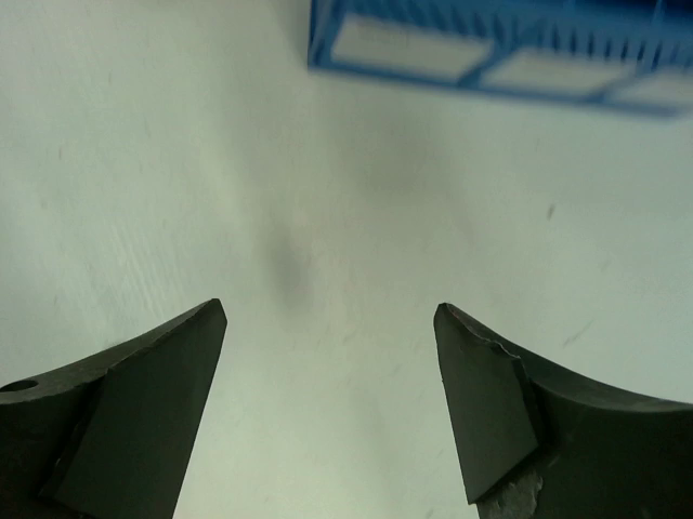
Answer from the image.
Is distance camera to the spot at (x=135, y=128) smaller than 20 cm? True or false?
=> False.
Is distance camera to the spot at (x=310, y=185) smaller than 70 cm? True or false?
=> True.
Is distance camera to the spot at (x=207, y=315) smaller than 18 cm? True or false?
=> True.
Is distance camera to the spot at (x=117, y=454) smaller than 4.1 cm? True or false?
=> False.
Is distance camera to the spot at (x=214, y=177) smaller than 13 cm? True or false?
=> False.
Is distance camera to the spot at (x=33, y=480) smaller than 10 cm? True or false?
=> True.
